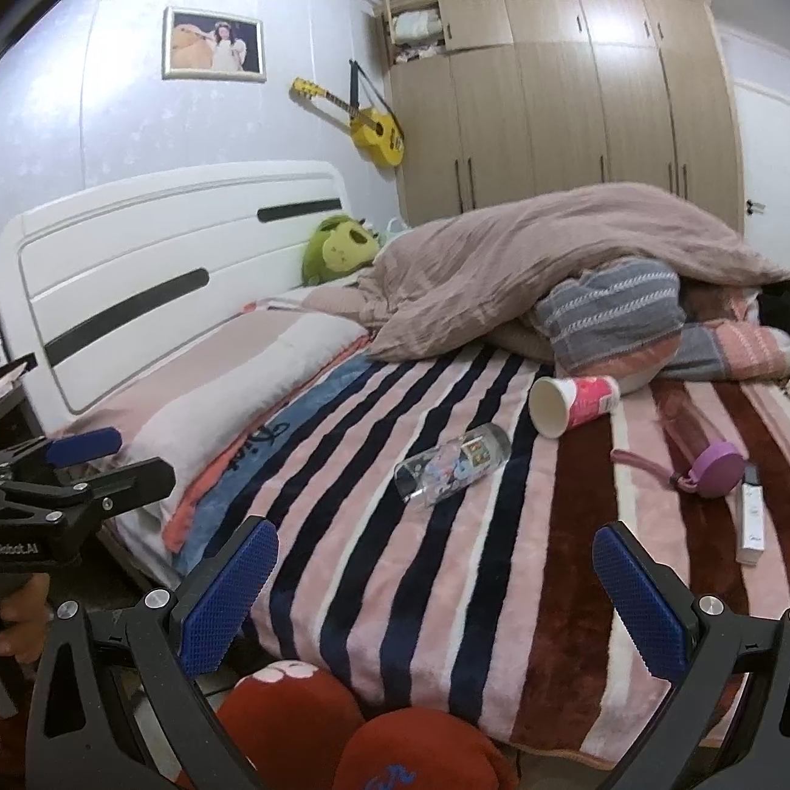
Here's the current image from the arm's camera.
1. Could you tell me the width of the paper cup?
~0.066 m
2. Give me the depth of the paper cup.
~0.463 m
